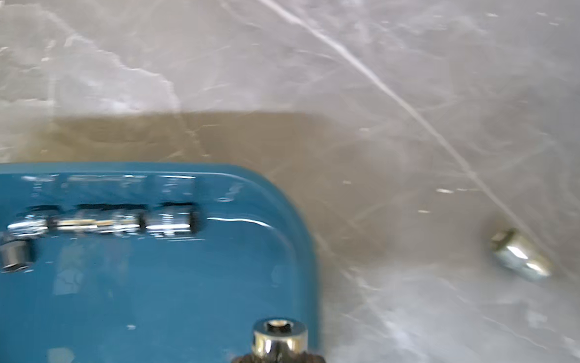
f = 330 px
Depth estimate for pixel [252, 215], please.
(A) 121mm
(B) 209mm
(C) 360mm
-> (B) 209mm
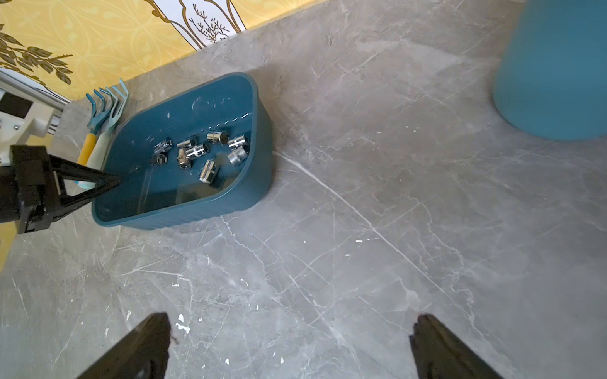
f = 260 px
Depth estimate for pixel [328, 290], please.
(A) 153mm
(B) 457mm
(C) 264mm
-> (C) 264mm
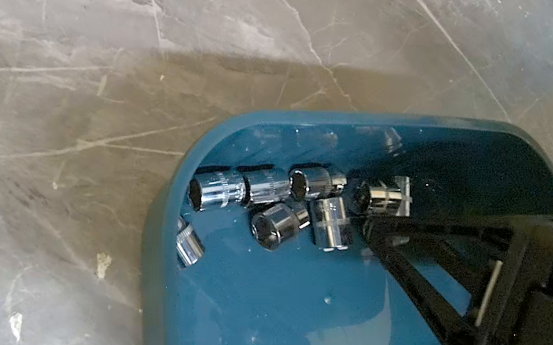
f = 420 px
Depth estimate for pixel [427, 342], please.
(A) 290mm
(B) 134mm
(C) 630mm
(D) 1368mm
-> (A) 290mm
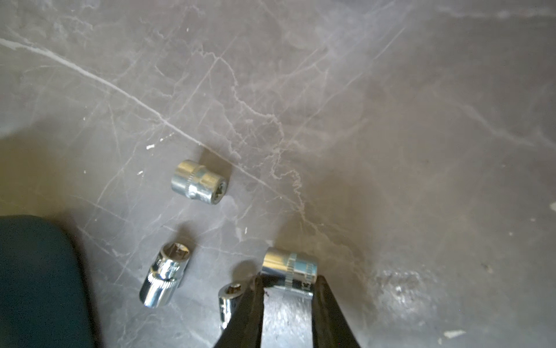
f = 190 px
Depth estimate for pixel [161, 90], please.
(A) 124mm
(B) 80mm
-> (A) 124mm
